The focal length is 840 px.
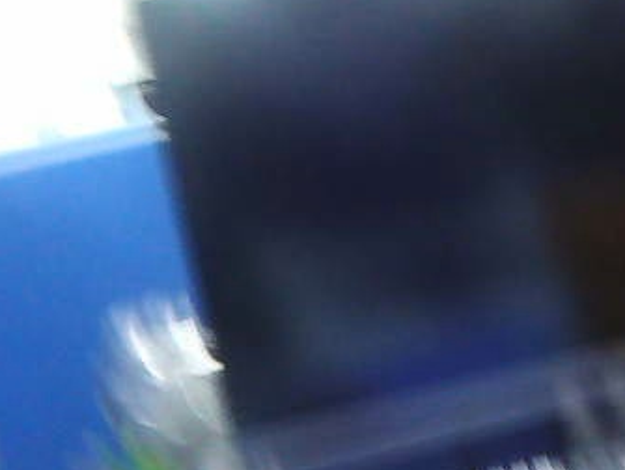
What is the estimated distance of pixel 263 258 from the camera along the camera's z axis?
0.597 meters

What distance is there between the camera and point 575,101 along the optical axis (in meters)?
0.589

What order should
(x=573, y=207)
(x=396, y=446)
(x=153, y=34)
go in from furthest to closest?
(x=396, y=446), (x=573, y=207), (x=153, y=34)

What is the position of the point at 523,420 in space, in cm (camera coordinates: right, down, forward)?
(19.5, 17.2, 78.6)

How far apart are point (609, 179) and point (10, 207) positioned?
0.500m

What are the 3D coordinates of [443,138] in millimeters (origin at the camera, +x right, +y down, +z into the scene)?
(92, -68, 588)

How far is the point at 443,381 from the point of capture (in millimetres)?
626

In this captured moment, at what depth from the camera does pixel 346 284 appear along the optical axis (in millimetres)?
605

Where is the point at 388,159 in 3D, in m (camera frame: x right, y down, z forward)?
(0.054, -0.053, 0.588)

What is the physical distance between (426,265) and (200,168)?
0.174 meters

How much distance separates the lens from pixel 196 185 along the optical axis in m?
0.583

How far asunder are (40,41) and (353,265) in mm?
2417

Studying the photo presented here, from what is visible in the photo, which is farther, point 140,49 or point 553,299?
point 553,299

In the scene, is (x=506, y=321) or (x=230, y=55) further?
(x=506, y=321)

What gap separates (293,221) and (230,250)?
0.159ft

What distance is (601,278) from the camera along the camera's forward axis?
2.026ft

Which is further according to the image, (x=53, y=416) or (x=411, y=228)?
(x=53, y=416)

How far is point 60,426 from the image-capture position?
0.779 meters

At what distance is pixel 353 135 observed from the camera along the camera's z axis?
583 millimetres

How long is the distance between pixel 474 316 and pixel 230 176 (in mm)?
204

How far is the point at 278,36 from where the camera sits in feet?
1.855

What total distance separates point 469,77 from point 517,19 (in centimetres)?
5.2

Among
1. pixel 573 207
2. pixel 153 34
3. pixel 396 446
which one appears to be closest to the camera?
pixel 153 34
